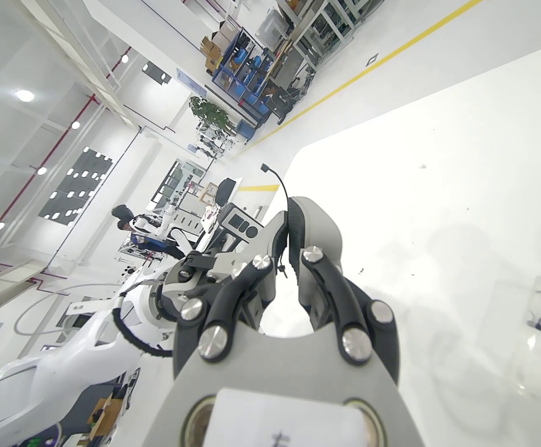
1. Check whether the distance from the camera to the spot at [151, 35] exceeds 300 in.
no
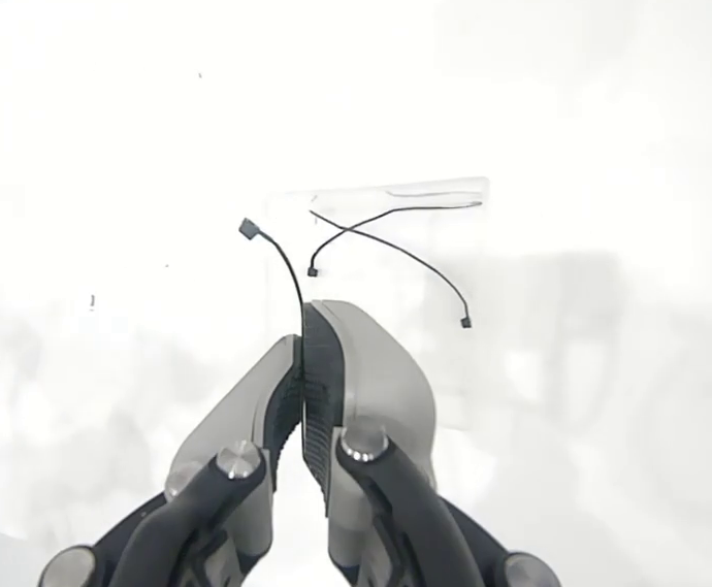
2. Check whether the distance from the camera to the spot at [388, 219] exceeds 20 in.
no
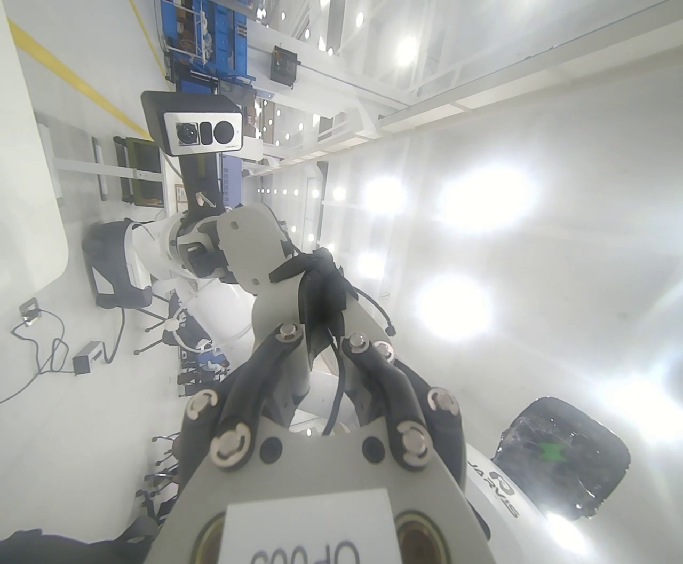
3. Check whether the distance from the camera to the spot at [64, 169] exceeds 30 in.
yes
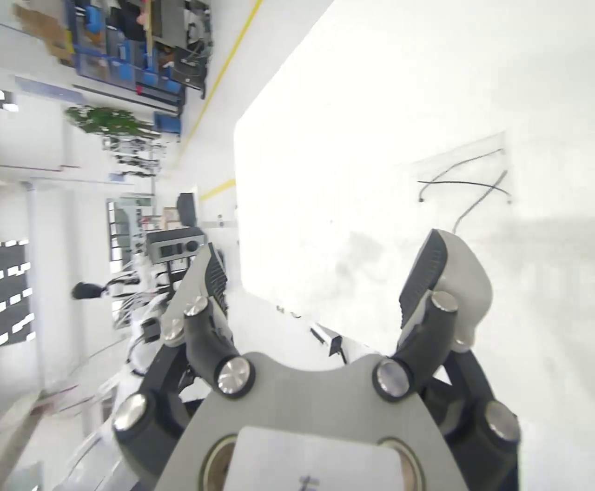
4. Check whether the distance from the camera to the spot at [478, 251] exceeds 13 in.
no
